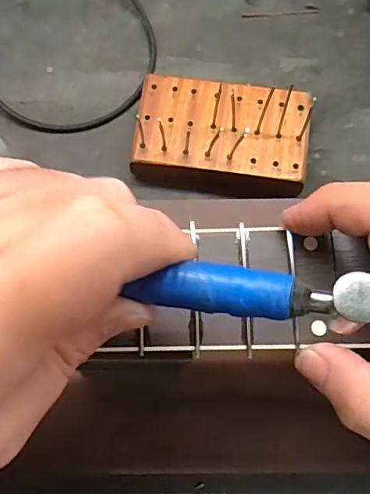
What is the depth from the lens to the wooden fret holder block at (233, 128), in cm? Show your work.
Edge pixels: (135, 127), (309, 145)
Physical size across the view: about 12.7 cm
Apparent size = sqrt((309 - 135)^2 + (145 - 127)^2) = 175 px
Focal length: about 490 px
Distance = focal length * physical size / apparent size = 490 * 12.7 / 175 = 35.6 cm
